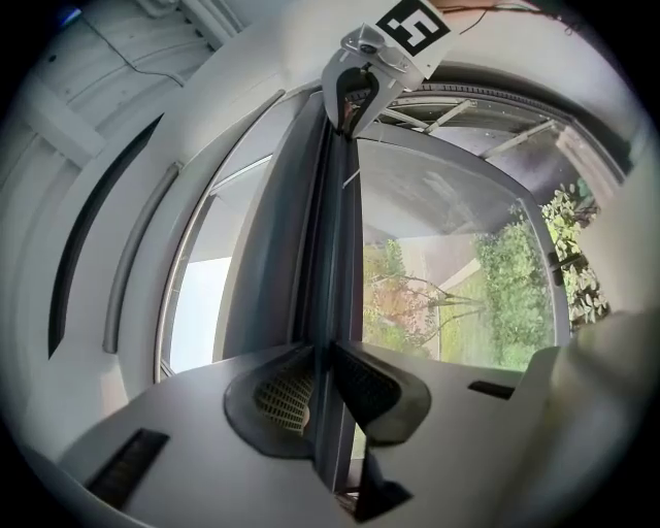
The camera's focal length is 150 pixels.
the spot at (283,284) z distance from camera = 0.11 m
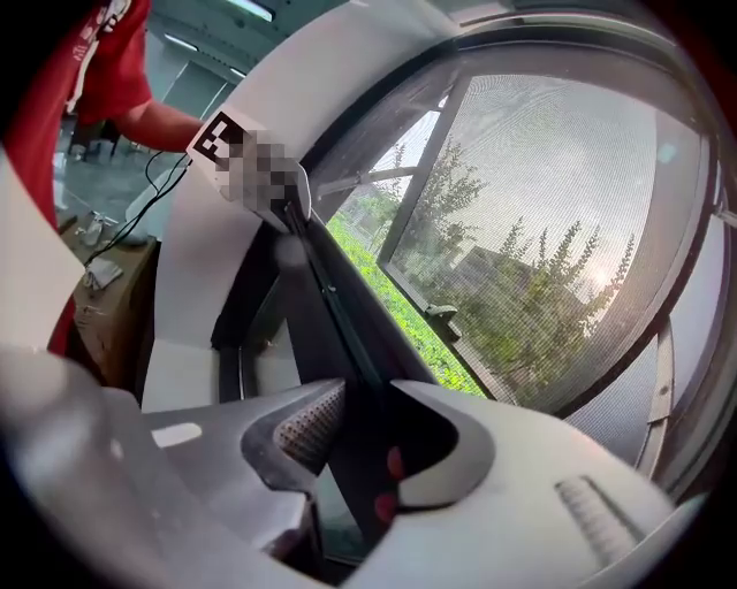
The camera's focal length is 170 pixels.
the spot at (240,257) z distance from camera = 0.44 m
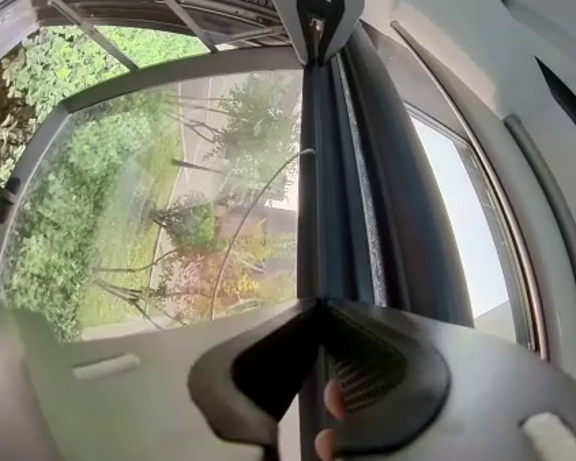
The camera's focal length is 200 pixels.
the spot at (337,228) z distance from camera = 0.13 m
